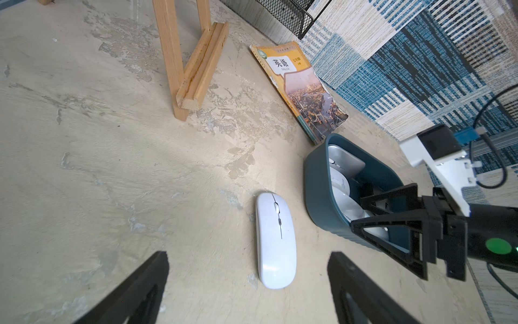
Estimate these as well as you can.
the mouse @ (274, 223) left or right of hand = Right
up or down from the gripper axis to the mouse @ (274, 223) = Down
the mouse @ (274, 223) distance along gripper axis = 11 centimetres
